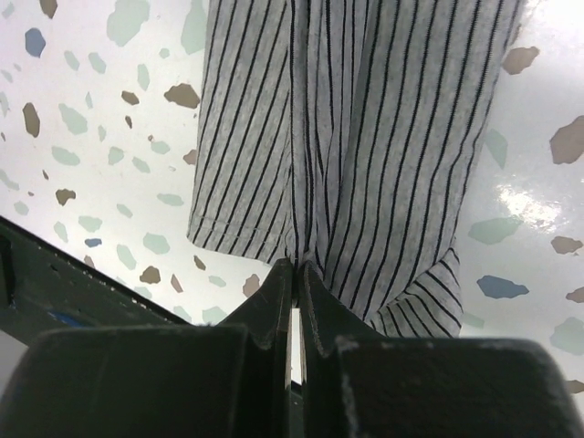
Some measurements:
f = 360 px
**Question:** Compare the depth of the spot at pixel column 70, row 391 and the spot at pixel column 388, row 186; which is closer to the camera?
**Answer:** The spot at pixel column 70, row 391.

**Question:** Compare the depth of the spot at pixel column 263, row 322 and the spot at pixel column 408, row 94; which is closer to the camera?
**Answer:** The spot at pixel column 263, row 322.

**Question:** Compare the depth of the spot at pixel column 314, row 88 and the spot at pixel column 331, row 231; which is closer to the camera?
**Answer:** The spot at pixel column 314, row 88.

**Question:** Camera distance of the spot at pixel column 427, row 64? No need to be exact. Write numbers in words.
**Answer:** Thirteen centimetres.

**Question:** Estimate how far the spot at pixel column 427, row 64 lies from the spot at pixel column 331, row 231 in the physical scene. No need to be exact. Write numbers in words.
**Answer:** Eight centimetres.

